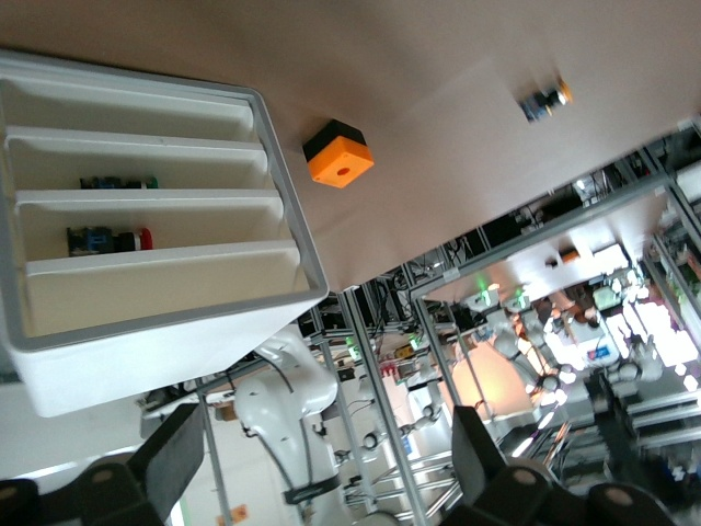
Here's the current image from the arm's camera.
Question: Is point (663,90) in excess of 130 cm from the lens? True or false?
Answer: False.

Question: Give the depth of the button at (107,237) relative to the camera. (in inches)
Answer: Estimated at 17.1 in.

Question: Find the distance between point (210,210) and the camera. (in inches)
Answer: It's about 18.5 in away.

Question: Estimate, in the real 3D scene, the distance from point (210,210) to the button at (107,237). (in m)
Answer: It comes to 0.106 m.

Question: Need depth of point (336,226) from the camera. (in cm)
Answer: Maybe 103.3 cm.

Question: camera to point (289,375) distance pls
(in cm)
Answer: Point (289,375) sits about 86.3 cm away.

